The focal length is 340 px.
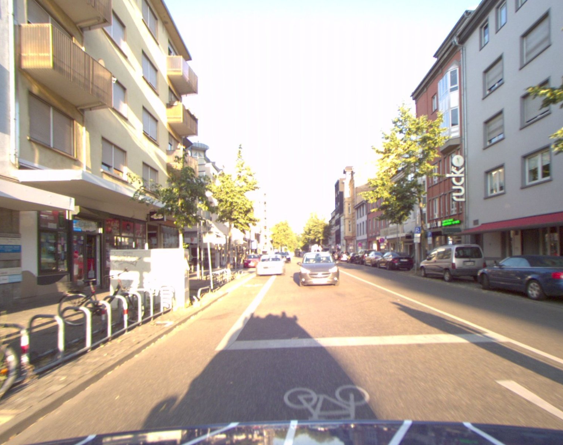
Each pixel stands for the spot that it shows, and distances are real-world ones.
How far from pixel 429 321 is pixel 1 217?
1142 cm

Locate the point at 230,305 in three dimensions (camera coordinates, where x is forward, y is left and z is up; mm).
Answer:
(10639, 1605, -2681)

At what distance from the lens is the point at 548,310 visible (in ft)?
28.3

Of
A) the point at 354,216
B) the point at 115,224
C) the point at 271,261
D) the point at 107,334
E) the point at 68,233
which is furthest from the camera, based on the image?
the point at 354,216

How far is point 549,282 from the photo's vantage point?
9.14 metres

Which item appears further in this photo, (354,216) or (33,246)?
(354,216)

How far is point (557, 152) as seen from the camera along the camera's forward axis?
23.4 ft

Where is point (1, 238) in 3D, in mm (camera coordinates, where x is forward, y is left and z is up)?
(9533, 7613, -472)

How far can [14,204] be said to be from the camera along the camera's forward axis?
8080 millimetres

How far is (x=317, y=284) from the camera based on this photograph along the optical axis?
45.1 feet

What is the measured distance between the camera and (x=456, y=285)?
48.5ft

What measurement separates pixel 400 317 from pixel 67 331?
735 centimetres

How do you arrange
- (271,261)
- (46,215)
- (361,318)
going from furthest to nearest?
(271,261) → (46,215) → (361,318)

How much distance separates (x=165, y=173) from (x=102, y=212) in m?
7.91

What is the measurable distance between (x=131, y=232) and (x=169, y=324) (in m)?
10.4

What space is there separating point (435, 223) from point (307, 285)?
17.6 m

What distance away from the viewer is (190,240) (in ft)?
109

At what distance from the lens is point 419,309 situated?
8.88 metres

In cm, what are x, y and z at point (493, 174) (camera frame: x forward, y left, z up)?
(2031, -1297, 283)

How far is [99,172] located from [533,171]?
67.1 ft

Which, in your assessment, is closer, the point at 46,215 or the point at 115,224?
the point at 46,215

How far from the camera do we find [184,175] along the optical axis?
11.6 m

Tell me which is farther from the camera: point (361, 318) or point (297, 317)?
point (297, 317)
